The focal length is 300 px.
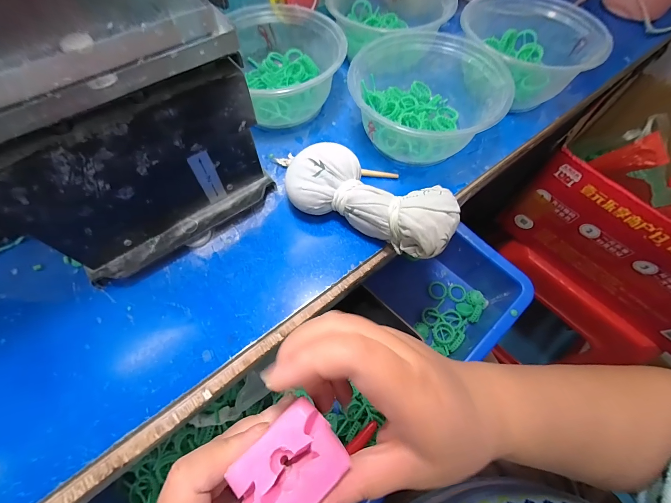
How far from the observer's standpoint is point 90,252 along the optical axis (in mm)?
209

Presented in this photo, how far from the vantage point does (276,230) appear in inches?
10.08

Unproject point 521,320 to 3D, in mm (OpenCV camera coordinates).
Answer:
(610, 228, 980)

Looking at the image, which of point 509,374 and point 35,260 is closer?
point 509,374

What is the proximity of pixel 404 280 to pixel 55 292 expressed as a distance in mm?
342

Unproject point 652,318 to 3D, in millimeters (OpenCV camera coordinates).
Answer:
(497, 106, 467)

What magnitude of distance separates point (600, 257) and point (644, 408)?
13.54 inches

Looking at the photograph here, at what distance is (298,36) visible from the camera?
0.315 metres

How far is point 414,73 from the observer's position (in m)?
0.358

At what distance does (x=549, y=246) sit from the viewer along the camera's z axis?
20.49 inches

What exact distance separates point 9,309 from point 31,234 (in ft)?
0.330

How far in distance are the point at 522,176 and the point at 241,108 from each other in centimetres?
46.1

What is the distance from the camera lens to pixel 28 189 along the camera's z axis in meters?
0.153

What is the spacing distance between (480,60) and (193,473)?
1.189ft

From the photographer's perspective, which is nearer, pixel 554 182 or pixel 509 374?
pixel 509 374

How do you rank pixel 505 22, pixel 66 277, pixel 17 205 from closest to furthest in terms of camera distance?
pixel 17 205 < pixel 66 277 < pixel 505 22

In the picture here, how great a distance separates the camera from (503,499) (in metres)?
0.245

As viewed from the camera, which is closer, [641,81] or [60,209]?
[60,209]

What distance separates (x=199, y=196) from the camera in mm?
236

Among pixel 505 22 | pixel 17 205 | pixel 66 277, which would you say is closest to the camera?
pixel 17 205

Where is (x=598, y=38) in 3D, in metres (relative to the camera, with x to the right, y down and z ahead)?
(0.250, -0.202, 0.284)

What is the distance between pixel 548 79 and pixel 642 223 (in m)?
0.250

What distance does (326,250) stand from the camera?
0.247 metres
